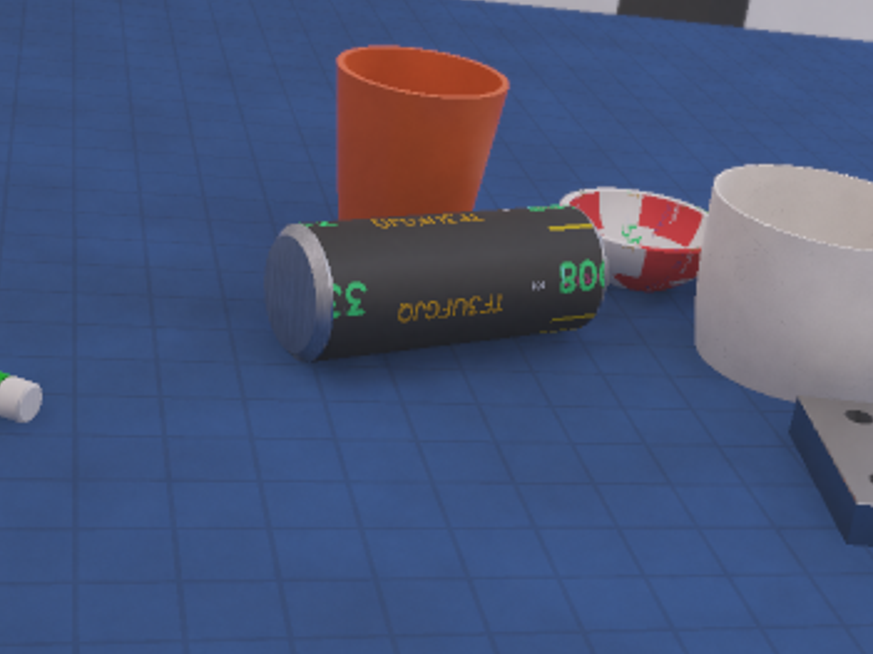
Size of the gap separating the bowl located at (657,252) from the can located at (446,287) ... 0.026 m
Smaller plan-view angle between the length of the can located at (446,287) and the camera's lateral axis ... 30 degrees
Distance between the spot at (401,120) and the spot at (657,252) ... 0.132 m
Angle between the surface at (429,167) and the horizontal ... 83 degrees
